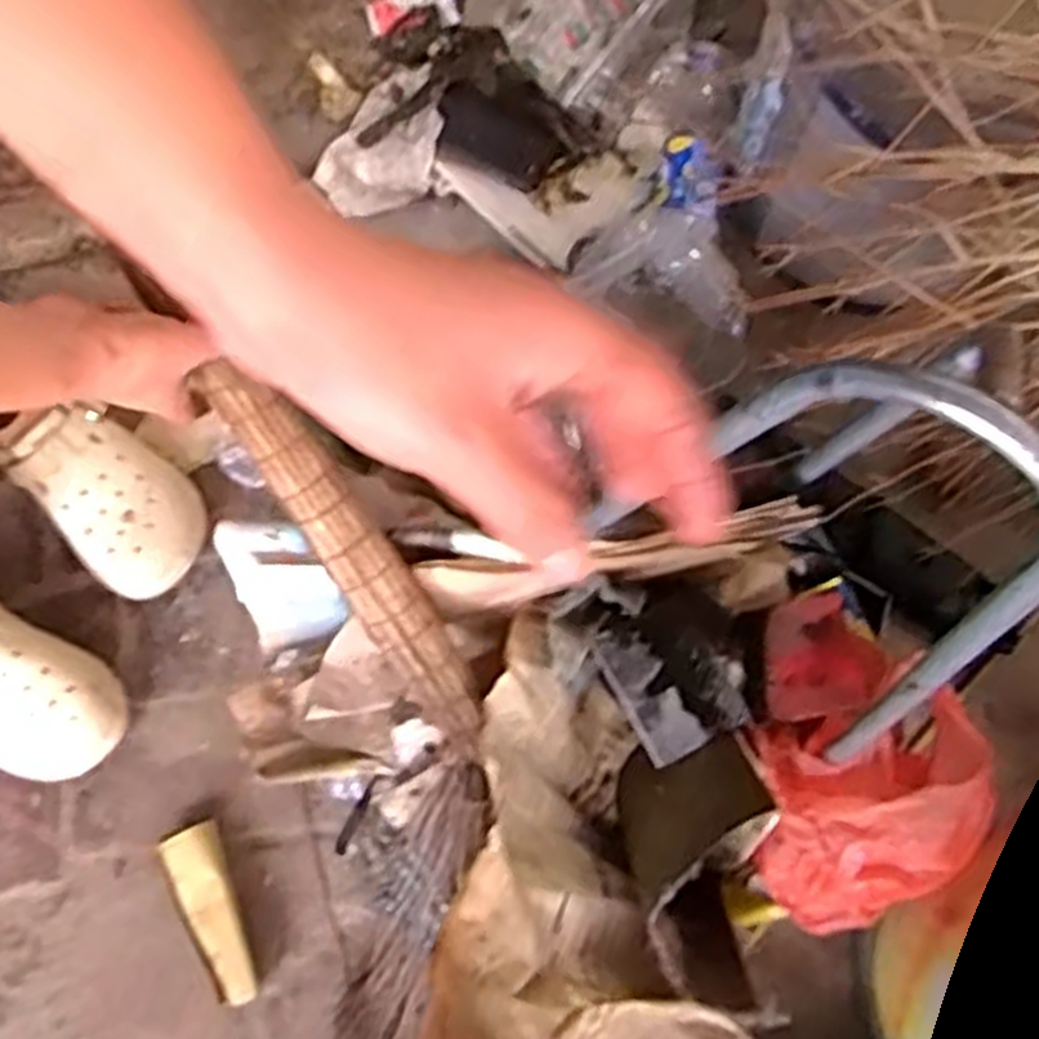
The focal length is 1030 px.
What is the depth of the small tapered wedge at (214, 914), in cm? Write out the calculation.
Endpoints: (185, 828), (244, 1005)
True size ≈ 14.6 cm
Apparent size = sqrt((244 - 185)^2 + (1005 - 828)^2) = 187 px
Depth = focal length * true size / apparent size = 1030 * 14.6 / 187 = 80.4 cm
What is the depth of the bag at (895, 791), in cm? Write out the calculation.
Endpoints: (831, 592), (831, 934)
True size ≈ 21.6 cm
Apparent size = 934 - 592 = 342 px
Depth = focal length * true size / apparent size = 1030 * 21.6 / 342 = 65.1 cm
